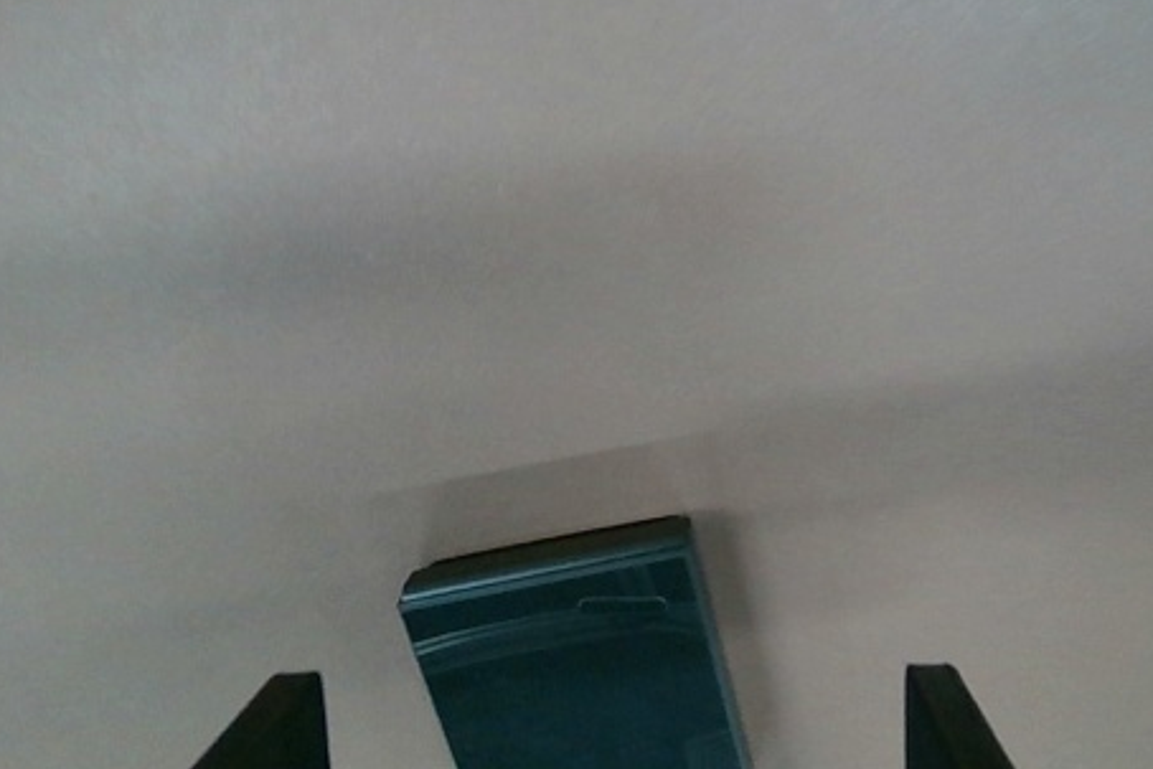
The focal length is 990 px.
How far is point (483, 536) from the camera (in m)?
0.240
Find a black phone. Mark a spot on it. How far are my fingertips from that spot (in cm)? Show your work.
Where the fingertips would meet: at (616, 686), depth: about 16.4 cm
Black phone: at (582, 696), depth: about 23.1 cm
Forward = object depth - fingertip depth = 23.1 - 16.4 = 6.7 cm
Right of the fingertips: about -1.2 cm
Down from the fingertips: about 2.7 cm
Total distance = sqrt(forward^2 + right^2 + down^2) = sqrt(6.7^2 + (-1.2)^2 + 2.7^2) = 7.3 cm
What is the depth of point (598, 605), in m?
0.224
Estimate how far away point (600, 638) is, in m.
0.226
